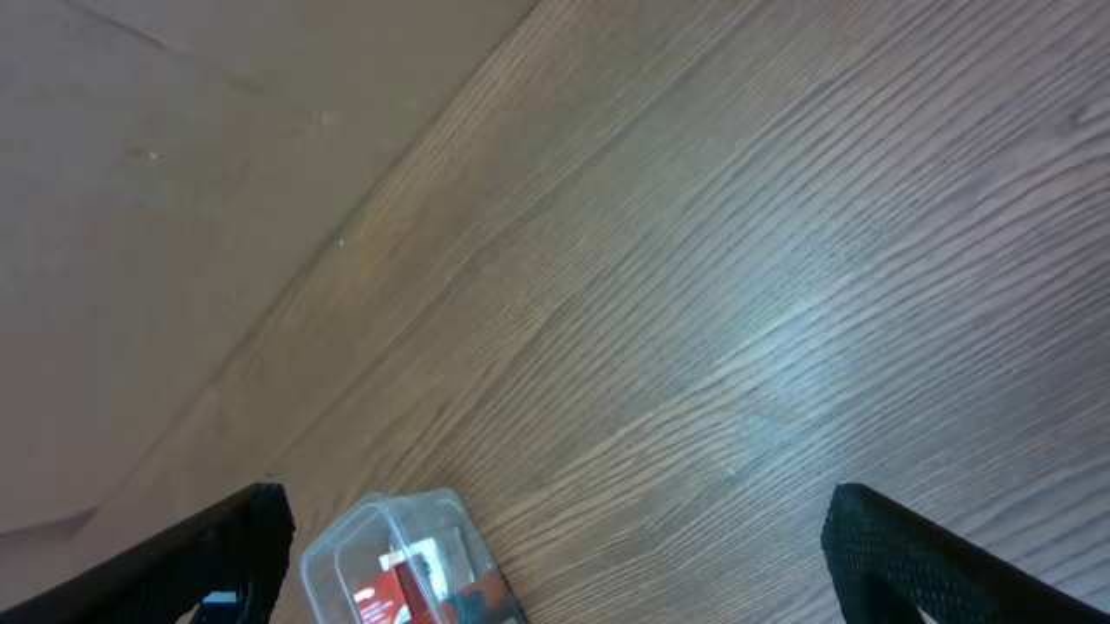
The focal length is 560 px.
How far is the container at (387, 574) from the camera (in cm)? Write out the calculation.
Actual size: about 16.9 cm
Edge pixels: (302, 556), (489, 556)
Size in pixels = 489 - 302 = 187 px
Depth = focal length * actual size / size in pixels = 560 * 16.9 / 187 = 50.6 cm
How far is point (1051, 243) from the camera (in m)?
0.336
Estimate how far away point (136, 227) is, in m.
0.528
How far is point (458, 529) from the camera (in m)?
0.514
